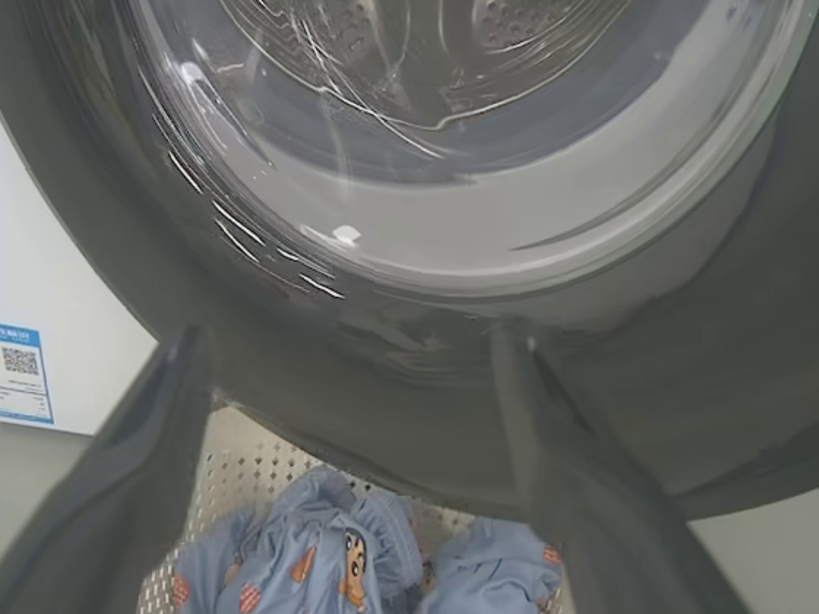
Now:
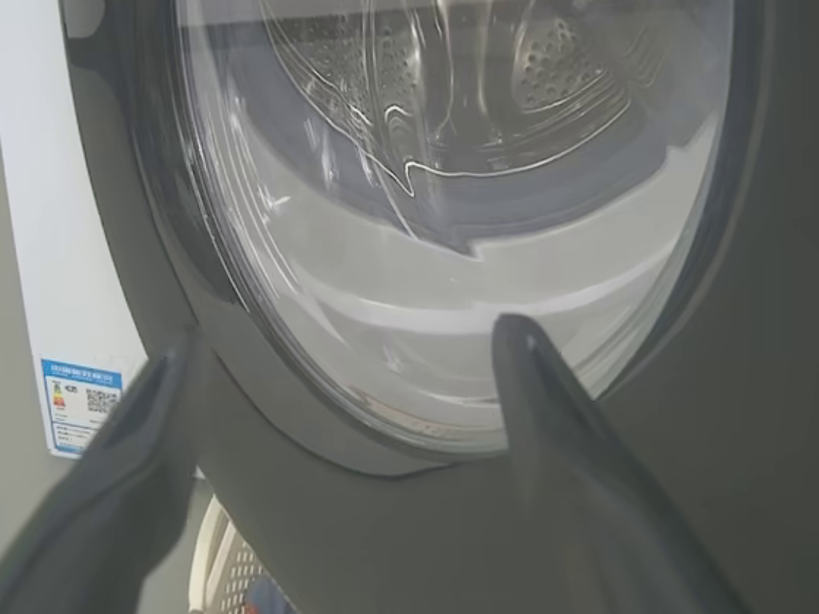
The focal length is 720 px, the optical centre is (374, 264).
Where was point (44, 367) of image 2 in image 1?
out of view
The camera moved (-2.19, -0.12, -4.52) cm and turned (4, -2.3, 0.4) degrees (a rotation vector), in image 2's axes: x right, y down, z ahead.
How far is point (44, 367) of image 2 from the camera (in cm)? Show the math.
Match in image 1: out of view, so can't triangulate
Depth ≈ 58.0 cm
